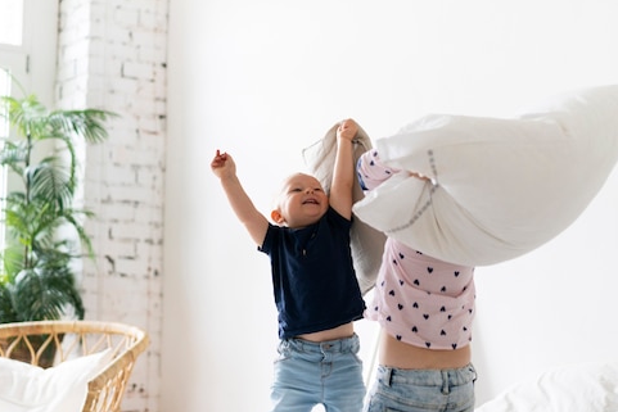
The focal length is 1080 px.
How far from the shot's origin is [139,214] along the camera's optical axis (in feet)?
16.7

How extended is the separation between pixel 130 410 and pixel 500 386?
229 centimetres

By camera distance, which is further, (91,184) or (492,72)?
(91,184)

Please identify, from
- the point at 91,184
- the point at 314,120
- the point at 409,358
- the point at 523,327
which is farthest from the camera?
the point at 91,184

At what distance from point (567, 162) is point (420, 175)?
0.24 m

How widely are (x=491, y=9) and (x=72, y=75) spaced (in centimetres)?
240

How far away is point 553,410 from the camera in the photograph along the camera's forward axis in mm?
2710

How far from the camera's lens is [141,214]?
5.11 m

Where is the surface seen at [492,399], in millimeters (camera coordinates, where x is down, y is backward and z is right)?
(560, -3111, 530)

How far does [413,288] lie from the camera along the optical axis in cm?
204

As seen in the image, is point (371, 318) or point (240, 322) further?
point (240, 322)

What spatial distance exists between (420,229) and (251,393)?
110 inches

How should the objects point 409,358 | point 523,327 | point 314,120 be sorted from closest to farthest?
1. point 409,358
2. point 523,327
3. point 314,120

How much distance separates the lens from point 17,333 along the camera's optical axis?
152 inches

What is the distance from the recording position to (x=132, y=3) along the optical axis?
5.19 meters

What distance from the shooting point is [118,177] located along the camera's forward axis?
5059 mm

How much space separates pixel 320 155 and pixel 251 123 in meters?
2.11

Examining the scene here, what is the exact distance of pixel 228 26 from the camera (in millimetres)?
4827

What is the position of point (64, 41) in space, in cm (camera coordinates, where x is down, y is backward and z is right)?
(-79, -523, -118)

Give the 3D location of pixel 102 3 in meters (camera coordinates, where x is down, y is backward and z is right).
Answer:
(-0.95, -5.09, -0.97)

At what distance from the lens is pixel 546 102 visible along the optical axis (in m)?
1.87

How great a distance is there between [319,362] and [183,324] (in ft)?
8.74
